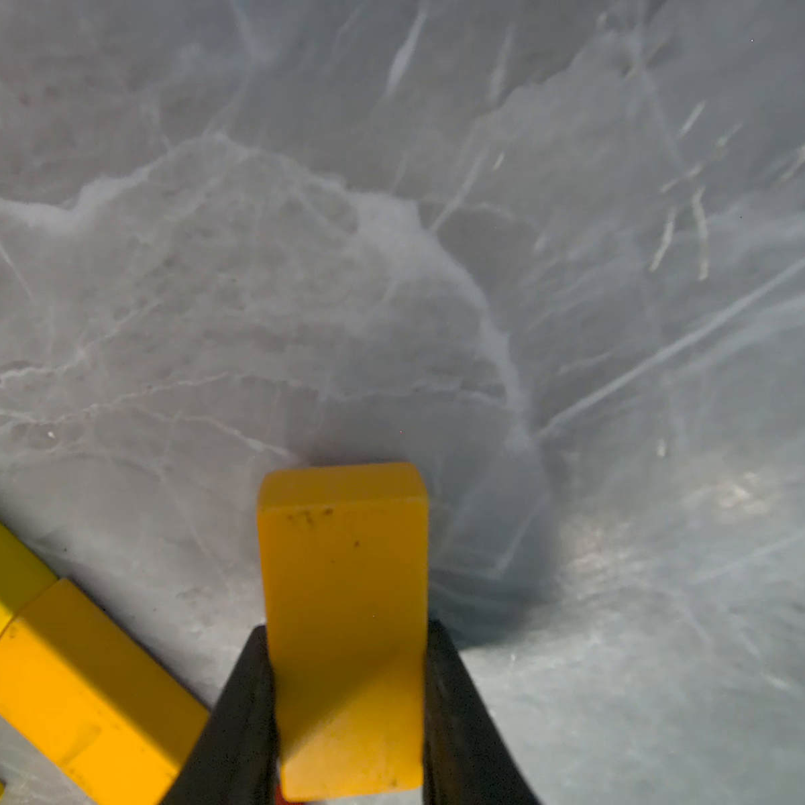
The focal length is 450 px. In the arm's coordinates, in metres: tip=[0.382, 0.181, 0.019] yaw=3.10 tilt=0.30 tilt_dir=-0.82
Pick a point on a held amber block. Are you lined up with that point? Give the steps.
Held amber block: pixel (340, 559)
Where the gripper would land: (357, 650)
Gap right in the picture ≈ 0.000 m
Gap up in the picture ≈ 0.028 m
Picture right, in the arm's axes = (cos(yaw), sin(yaw)) = (cos(3.10), sin(3.10)) = (-0.999, 0.042)
Picture up, in the arm's axes = (-sin(yaw), cos(yaw)) = (-0.042, -0.999)
Move = gap right × picture right + gap up × picture up = 0.000 × (-0.999, 0.042) + 0.028 × (-0.042, -0.999) = (-0.001, -0.028) m
Goal = tip + move = (0.382, 0.181) + (-0.001, -0.028) = (0.381, 0.153) m
Length of the move = √((-0.001)² + (-0.028)²) = 0.028 m
Lined up (within 0.02 m)? 0.028 ≥ 0.02, so no
